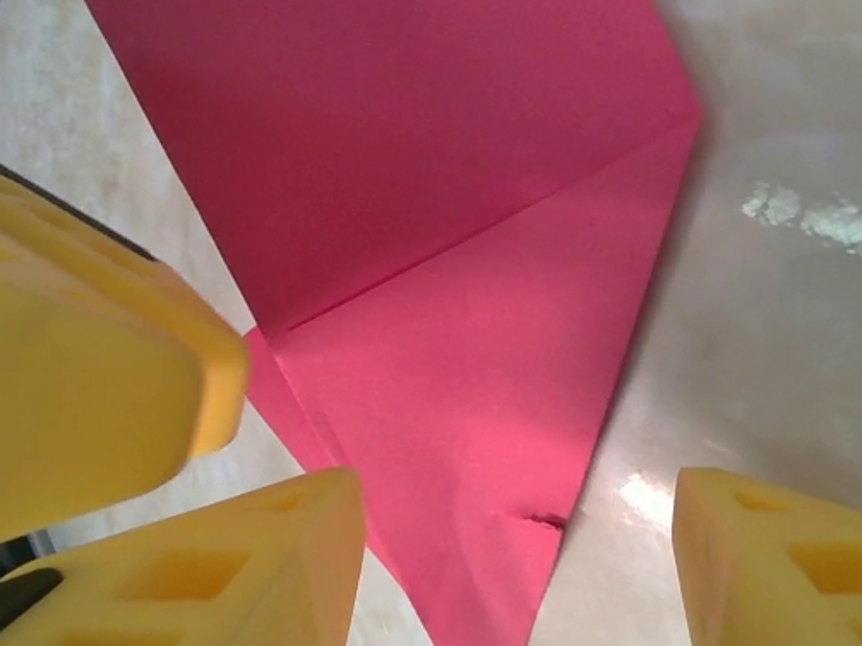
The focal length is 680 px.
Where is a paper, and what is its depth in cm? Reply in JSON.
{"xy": [388, 36], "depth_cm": 11.3}
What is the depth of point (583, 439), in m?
0.120
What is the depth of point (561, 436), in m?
0.121
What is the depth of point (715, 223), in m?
0.107
